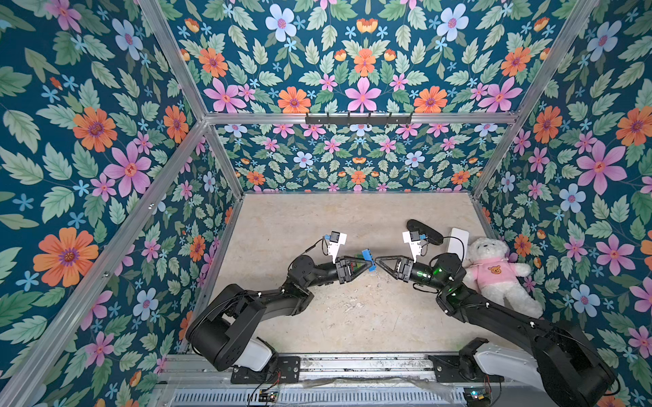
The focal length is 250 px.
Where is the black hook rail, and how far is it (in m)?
(328, 120), 0.937 m
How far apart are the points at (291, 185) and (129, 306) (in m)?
0.76
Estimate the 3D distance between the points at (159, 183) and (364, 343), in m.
0.79
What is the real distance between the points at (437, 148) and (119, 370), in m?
1.27
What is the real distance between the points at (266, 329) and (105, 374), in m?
0.39
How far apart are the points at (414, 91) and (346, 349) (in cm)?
91.0
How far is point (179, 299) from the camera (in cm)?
85.1
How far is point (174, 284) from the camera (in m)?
0.82
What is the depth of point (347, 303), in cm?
88.5
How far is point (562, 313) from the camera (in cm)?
78.8
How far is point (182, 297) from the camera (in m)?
0.86
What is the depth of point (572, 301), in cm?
75.8
